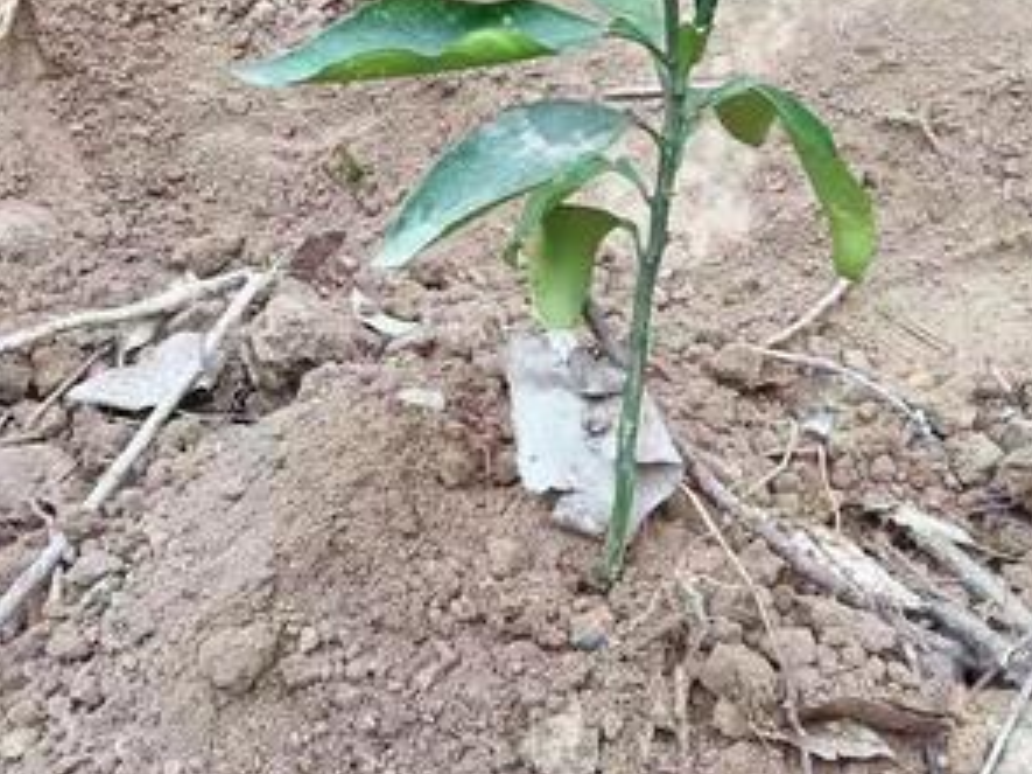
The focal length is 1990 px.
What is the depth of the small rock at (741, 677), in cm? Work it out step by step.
Edges: (696, 676), (777, 677)
Real span ≈ 2.1 cm
Apparent span = √((777 - 696)² + (677 - 676)²) = 81 px
Distance from the camera = focal length · real span / apparent span = 1990 · 2.1 / 81 = 51.6 cm
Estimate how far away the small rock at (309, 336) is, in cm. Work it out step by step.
Edges: (248, 376), (351, 314)
Real span ≈ 3.7 cm
Apparent span = √((351 - 248)² + (376 - 314)²) = 120 px
Distance from the camera = focal length · real span / apparent span = 1990 · 3.7 / 120 = 61.4 cm
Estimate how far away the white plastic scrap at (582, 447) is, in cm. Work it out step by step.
Edges: (583, 346), (583, 535)
Real span ≈ 5.2 cm
Apparent span = 535 - 346 = 189 px
Distance from the camera = focal length · real span / apparent span = 1990 · 5.2 / 189 = 54.8 cm
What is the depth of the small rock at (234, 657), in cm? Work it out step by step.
Edges: (198, 657), (277, 657)
Real span ≈ 2.0 cm
Apparent span = 277 - 198 = 79 px
Distance from the camera = focal length · real span / apparent span = 1990 · 2.0 / 79 = 50.4 cm
